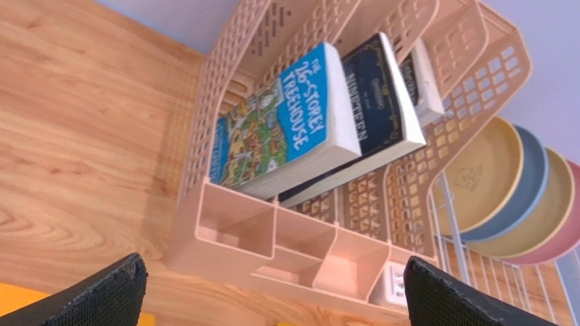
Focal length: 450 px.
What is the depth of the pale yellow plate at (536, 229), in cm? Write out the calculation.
Actual size ≈ 16.9 cm
Edge pixels: (496, 257), (570, 168)
Apparent size = √((570 - 496)² + (257 - 168)²) = 116 px
Depth = focal length · actual size / apparent size = 450 · 16.9 / 116 = 65.6 cm
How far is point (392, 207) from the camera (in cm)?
67.2
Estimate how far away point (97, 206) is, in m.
0.469
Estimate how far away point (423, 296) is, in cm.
12.7
